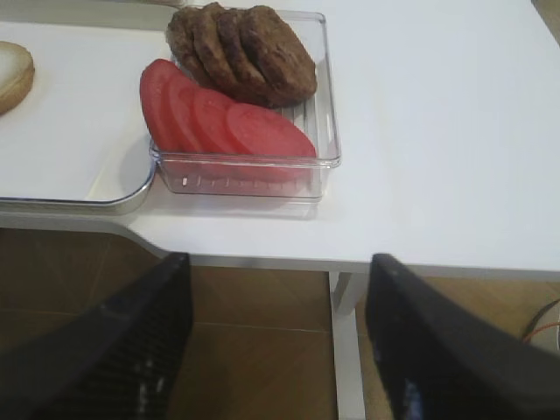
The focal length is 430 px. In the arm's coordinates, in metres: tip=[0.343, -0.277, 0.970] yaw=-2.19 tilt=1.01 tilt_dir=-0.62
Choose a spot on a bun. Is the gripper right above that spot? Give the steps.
Bun: at (16, 60)
Spot straight below the gripper: (278, 400)
Gap right in the image: about -0.231 m
Gap up in the image: about 0.267 m
Image right, in the arm's axes = (cos(yaw), sin(yaw)) = (cos(-2.19), sin(-2.19)) = (-0.580, -0.814)
Image up, in the arm's axes = (-sin(yaw), cos(yaw)) = (0.814, -0.580)
Move = gap right * image right + gap up * image up = -0.231 * (-0.580, -0.814) + 0.267 * (0.814, -0.580) = (0.351, 0.033) m
New position = tip + move = (0.343, -0.277) + (0.351, 0.033) = (0.694, -0.244) m
Length of the move = sqrt(0.351^2 + 0.033^2) = 0.353 m
Lined up (within 0.02 m)? 0.353 >= 0.02, so no
